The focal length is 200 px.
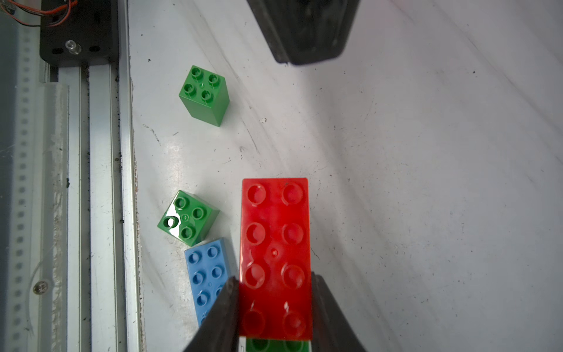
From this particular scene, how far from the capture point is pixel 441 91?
0.253 metres

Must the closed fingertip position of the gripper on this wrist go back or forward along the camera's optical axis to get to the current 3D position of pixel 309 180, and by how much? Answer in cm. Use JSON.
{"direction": "forward", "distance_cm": 11.9}

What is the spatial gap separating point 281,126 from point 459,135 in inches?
8.82

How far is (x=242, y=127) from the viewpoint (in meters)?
0.217

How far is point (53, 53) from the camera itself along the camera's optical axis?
20.4 centimetres

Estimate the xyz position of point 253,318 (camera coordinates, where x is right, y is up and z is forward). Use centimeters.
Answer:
(-0.7, -4.6, 6.9)

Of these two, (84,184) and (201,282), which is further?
(84,184)

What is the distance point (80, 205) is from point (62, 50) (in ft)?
0.505

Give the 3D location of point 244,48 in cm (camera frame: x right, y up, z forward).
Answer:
(-3.4, 14.2, 23.4)

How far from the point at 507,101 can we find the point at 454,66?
0.270 ft

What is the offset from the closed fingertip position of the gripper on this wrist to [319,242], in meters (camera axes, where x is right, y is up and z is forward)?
(0.046, -0.013, 0.109)

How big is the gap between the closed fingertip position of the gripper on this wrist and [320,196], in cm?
13.1

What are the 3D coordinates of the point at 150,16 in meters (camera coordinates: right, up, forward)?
(-0.144, 0.173, 0.229)

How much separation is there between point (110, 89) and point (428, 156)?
36.6cm

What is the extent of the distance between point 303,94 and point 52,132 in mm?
261

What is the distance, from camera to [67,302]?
17.3 cm

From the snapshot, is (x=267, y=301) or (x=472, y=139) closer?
(x=267, y=301)

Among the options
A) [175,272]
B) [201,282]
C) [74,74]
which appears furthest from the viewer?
[74,74]

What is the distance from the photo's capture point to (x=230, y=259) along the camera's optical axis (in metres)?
0.192

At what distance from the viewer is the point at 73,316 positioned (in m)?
0.171

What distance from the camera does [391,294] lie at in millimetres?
202

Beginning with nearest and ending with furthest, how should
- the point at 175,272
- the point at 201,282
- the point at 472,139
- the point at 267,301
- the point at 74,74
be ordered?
the point at 267,301
the point at 201,282
the point at 175,272
the point at 74,74
the point at 472,139

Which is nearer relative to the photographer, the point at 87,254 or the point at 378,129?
the point at 87,254

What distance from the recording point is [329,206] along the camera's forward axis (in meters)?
0.212

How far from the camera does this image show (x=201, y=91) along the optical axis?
176mm

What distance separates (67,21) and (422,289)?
1.508ft

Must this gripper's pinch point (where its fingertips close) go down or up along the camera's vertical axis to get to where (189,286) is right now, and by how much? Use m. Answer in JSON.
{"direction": "down", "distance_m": 0.045}
